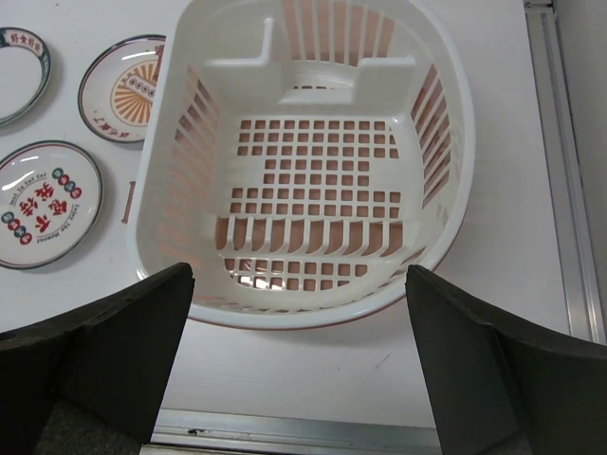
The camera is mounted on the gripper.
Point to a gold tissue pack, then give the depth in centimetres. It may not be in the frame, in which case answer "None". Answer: None
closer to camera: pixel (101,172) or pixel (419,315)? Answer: The nearer one is pixel (419,315).
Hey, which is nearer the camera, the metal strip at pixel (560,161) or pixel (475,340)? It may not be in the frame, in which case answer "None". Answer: That would be pixel (475,340).
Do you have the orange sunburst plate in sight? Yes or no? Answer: Yes.
